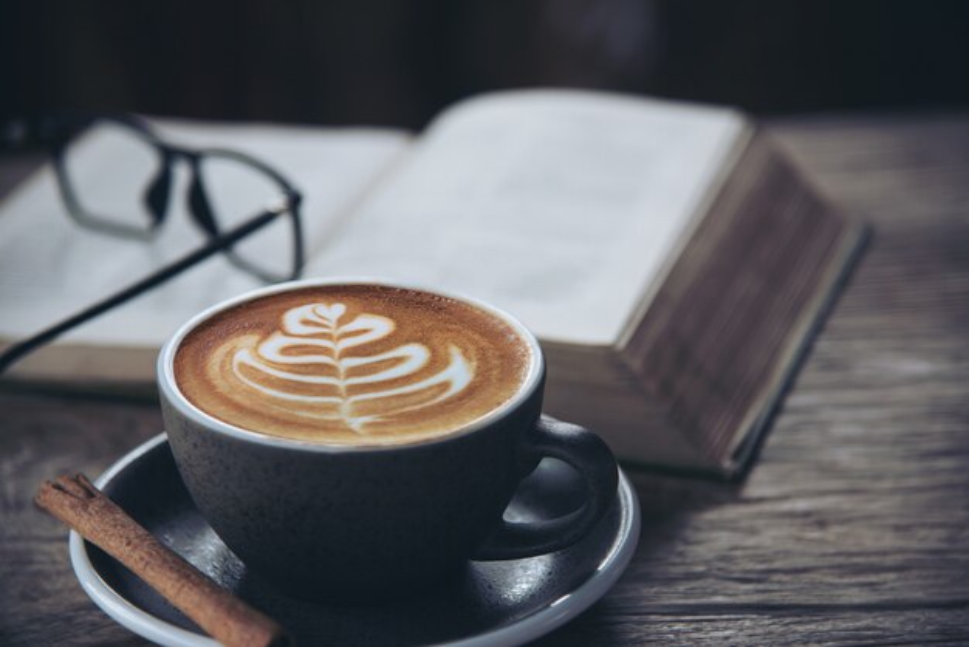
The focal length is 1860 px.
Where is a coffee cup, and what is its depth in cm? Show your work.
Pixel: (369, 435)
Opposite edges: (161, 398), (613, 479)
Size in the image = √((613 - 161)² + (479 - 398)²) = 459 px
Physical size ≈ 11.1 cm
Depth = focal length · physical size / size in the image = 1860 · 11.1 / 459 = 45.0 cm
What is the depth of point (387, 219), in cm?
64.1
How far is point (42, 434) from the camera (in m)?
0.57
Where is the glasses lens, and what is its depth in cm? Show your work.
Pixel: (246, 203)
Opposite edges: (217, 155), (287, 277)
Size in the image = √((287 - 217)² + (277 - 155)²) = 141 px
Physical size ≈ 5.4 cm
Depth = focal length · physical size / size in the image = 1860 · 5.4 / 141 = 71.2 cm
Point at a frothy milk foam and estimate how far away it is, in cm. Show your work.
Pixel: (352, 366)
Opposite edges: (175, 366), (534, 359)
Size in the image = √((534 - 175)² + (366 - 359)²) = 359 px
Physical size ≈ 8.9 cm
Depth = focal length · physical size / size in the image = 1860 · 8.9 / 359 = 46.1 cm
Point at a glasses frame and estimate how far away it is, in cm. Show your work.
Pixel: (164, 189)
Opposite edges: (50, 146), (301, 236)
Size in the image = √((301 - 50)² + (236 - 146)²) = 267 px
Physical size ≈ 10.0 cm
Depth = focal length · physical size / size in the image = 1860 · 10.0 / 267 = 69.7 cm
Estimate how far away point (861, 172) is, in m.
0.79
